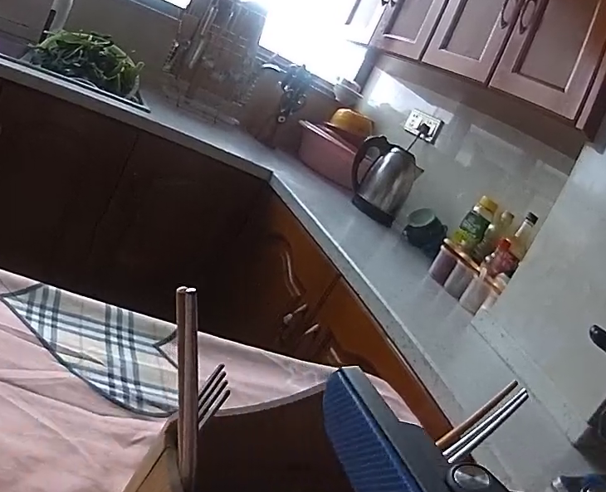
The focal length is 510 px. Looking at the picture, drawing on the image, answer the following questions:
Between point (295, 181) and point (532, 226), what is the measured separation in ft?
2.116

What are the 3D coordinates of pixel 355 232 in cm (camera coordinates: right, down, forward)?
(12.5, -3.0, 120.1)

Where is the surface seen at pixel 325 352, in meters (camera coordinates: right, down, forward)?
(0.047, 0.192, 0.932)

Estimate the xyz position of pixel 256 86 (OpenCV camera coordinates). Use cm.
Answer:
(-13.6, -51.4, 160.7)

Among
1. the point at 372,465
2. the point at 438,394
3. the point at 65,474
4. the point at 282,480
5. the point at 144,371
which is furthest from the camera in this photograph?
the point at 438,394

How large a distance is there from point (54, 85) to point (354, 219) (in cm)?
80.6

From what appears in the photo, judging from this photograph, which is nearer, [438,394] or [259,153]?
[438,394]

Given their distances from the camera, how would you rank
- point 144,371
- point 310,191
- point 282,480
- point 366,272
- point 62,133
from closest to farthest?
point 282,480 < point 144,371 < point 366,272 < point 62,133 < point 310,191

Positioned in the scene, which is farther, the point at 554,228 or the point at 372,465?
the point at 554,228

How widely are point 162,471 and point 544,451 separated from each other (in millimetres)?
673

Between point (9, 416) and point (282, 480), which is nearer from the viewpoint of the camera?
point (282, 480)

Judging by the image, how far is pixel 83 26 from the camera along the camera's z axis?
142.9 cm

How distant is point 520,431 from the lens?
68.2 cm

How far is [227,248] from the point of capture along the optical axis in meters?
1.378

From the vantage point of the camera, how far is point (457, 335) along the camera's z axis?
918 millimetres

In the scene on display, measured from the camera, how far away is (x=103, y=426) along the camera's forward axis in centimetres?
34.9

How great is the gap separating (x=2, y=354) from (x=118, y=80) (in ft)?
3.582

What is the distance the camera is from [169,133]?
1.179 meters

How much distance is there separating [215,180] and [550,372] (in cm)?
90.3

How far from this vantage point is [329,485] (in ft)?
0.799

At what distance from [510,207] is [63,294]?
120.0 centimetres

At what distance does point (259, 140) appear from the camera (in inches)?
65.73

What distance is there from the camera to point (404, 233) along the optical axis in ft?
4.964
